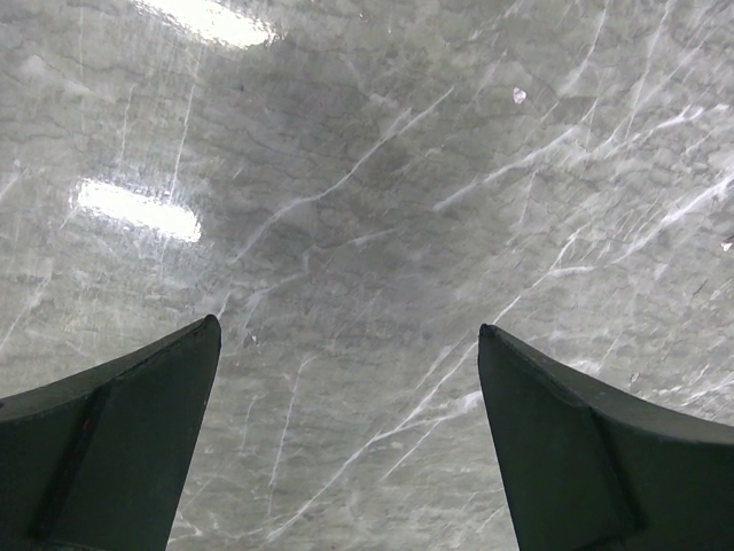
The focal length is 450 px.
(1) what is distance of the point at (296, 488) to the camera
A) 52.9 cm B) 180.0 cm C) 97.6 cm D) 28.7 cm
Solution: D)
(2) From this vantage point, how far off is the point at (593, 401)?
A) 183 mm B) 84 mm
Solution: B)
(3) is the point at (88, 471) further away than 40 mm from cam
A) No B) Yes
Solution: B)
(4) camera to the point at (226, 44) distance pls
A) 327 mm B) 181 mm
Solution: B)
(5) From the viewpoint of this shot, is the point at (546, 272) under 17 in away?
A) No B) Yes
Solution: B)
